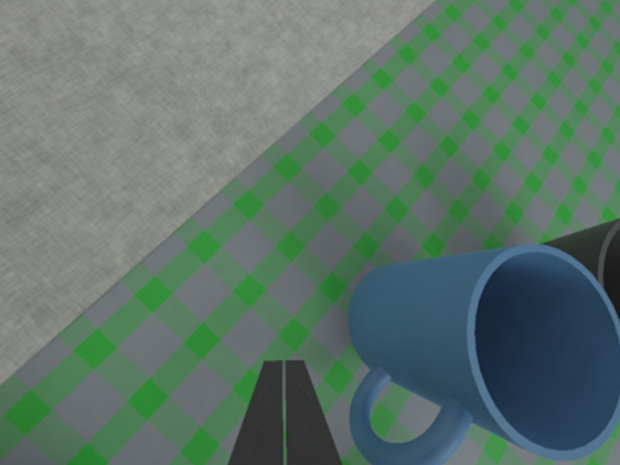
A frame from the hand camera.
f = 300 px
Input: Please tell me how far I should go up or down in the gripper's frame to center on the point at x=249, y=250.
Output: Estimate: 0.7 centimeters up.
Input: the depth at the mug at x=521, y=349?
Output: Roughly 14.9 centimeters from the viewpoint.
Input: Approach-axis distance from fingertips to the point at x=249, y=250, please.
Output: It's 8.7 centimeters.
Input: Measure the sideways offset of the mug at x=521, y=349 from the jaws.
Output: For the mug at x=521, y=349: 11.8 centimeters right.
